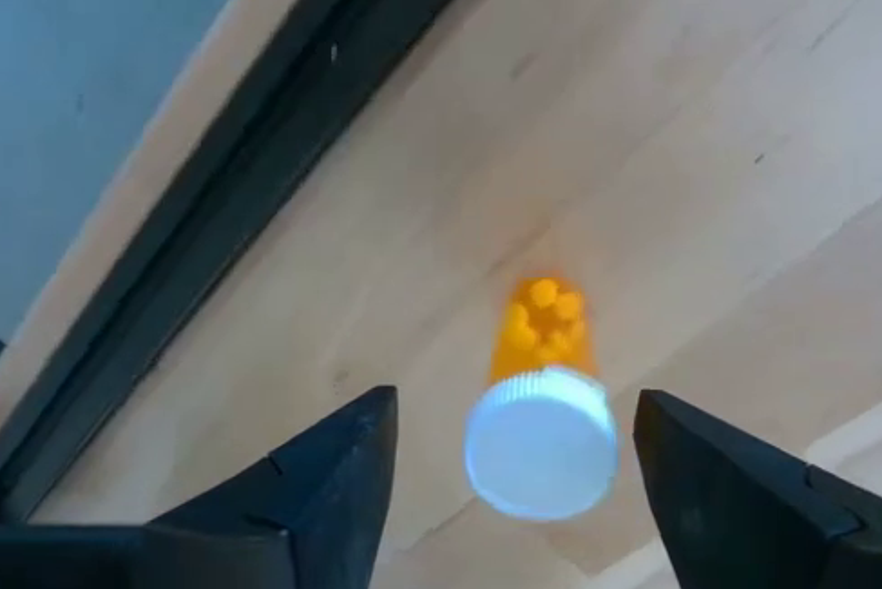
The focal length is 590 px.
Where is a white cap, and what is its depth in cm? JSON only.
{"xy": [540, 430], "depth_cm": 9.9}
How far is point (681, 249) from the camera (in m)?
0.15
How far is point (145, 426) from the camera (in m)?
0.20
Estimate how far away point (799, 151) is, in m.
0.14
